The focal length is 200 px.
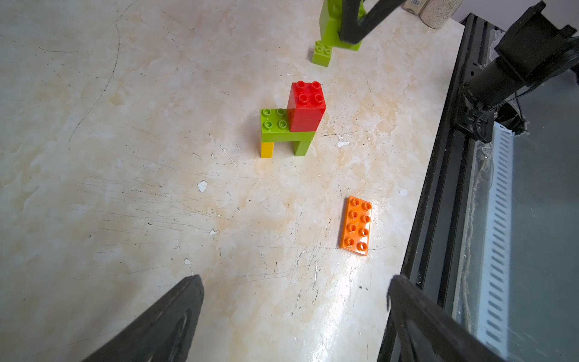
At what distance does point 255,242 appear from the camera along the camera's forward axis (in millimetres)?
233

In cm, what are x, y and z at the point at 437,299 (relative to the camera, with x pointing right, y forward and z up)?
(17.3, 24.0, -14.0)

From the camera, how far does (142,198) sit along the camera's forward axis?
0.231 meters

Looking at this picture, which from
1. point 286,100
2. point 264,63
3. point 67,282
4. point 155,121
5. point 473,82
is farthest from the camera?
point 473,82

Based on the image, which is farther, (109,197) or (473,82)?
(473,82)

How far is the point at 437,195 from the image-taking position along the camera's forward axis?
300mm

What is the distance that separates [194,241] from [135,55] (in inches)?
11.09

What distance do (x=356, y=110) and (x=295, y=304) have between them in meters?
0.280

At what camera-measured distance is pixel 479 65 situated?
17.12 inches

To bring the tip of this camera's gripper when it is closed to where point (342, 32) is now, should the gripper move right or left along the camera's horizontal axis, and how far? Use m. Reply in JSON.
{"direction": "right", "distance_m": 0.038}

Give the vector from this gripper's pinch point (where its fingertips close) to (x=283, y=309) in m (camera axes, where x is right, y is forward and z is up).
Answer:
(-0.009, 0.117, -0.083)

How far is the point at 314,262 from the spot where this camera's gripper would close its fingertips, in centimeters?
15.0

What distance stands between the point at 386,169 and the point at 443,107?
0.636ft

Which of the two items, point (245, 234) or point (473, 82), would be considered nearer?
point (245, 234)

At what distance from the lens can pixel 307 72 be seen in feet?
1.157

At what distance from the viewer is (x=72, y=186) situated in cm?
22.4

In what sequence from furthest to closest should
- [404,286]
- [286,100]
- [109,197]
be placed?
1. [286,100]
2. [109,197]
3. [404,286]

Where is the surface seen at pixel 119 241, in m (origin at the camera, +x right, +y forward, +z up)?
(-0.180, 0.211, -0.066)

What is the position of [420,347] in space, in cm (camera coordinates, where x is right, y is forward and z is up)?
(5.0, 7.8, -6.3)

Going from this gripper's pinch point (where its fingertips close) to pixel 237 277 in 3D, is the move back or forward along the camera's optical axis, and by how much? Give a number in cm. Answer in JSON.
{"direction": "forward", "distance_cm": 12.1}

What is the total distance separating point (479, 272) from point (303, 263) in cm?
22.8

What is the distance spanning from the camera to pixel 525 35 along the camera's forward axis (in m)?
0.284

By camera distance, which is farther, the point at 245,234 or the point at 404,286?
the point at 245,234

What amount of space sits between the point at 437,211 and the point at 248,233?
0.863 ft

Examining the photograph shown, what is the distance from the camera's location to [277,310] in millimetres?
211

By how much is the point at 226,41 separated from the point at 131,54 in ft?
0.472

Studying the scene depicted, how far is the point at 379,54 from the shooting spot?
0.408 meters
